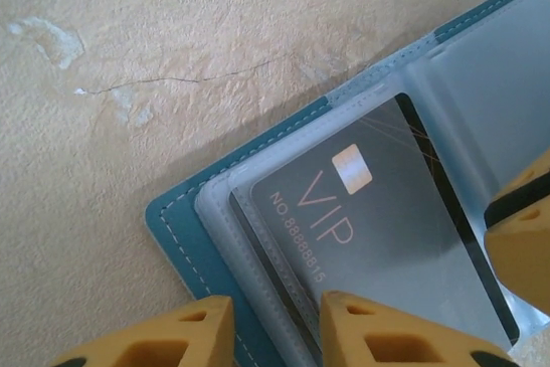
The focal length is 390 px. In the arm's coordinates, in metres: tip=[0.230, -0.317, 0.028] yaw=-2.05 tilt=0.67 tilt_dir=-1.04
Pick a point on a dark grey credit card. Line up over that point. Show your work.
Dark grey credit card: pixel (362, 213)
Spot straight below the gripper: (272, 308)
Error right in the image ≈ 0.025 m
Error up in the image ≈ 0.023 m
Image right, in the arm's axes = (cos(yaw), sin(yaw)) = (cos(-2.05), sin(-2.05)) = (-0.461, -0.887)
Image up, in the arm's axes = (-sin(yaw), cos(yaw)) = (0.887, -0.461)
Move = error right × image right + error up × image up = 0.025 × (-0.461, -0.887) + 0.023 × (0.887, -0.461) = (0.009, -0.033) m
New position = tip + move = (0.230, -0.317) + (0.009, -0.033) = (0.239, -0.350) m
Length of the move = √(0.009² + (-0.033)²) = 0.034 m
Lined up already (within 0.02 m)? 0.034 ≥ 0.02, so no
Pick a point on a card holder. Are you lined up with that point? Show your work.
Card holder: pixel (497, 82)
Spot straight below the gripper: (272, 308)
Error right in the image ≈ 0.073 m
Error up in the image ≈ 0.064 m
Image right, in the arm's axes = (cos(yaw), sin(yaw)) = (cos(-2.05), sin(-2.05)) = (-0.461, -0.887)
Image up, in the arm's axes = (-sin(yaw), cos(yaw)) = (0.887, -0.461)
Move = error right × image right + error up × image up = 0.073 × (-0.461, -0.887) + 0.064 × (0.887, -0.461) = (0.023, -0.094) m
New position = tip + move = (0.230, -0.317) + (0.023, -0.094) = (0.253, -0.411) m
Length of the move = √(0.023² + (-0.094)²) = 0.097 m
Lined up (within 0.02 m)? 0.097 ≥ 0.02, so no
